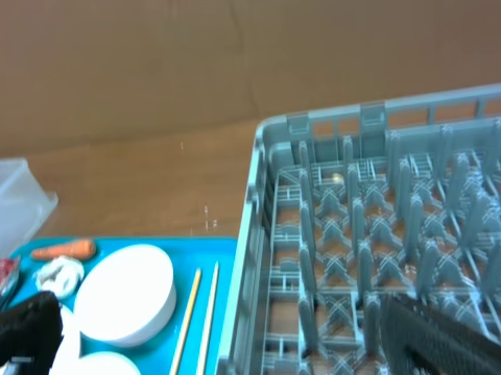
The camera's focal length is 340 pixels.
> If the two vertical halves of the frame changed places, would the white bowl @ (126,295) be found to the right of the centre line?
yes
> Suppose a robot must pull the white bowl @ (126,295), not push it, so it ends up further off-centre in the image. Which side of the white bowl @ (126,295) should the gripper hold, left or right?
left
